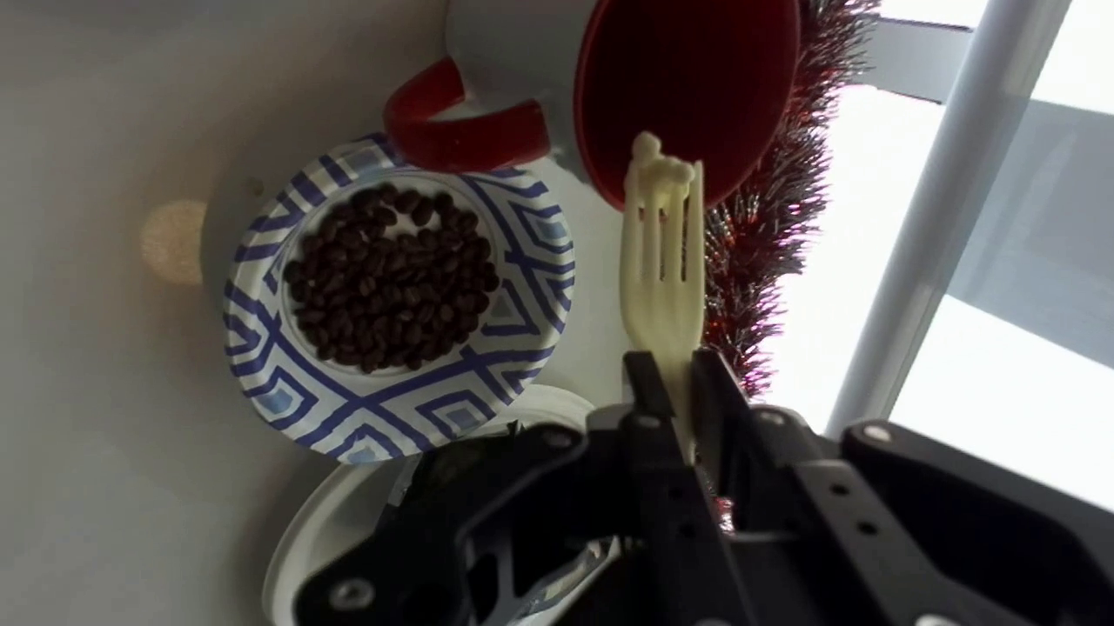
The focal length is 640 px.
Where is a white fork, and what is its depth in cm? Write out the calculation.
Position in the image: (662, 308)
Opposite edges: (620, 296), (704, 296)
Apparent size = 704 - 620 = 84 px
True size ≈ 2.2 cm
Distance from the camera = focal length * true size / apparent size = 640 * 2.2 / 84 = 16.8 cm
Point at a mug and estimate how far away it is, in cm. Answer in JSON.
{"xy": [545, 52], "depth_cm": 18.1}
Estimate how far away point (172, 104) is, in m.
0.217
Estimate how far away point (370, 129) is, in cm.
25.6
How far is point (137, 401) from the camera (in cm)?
25.7
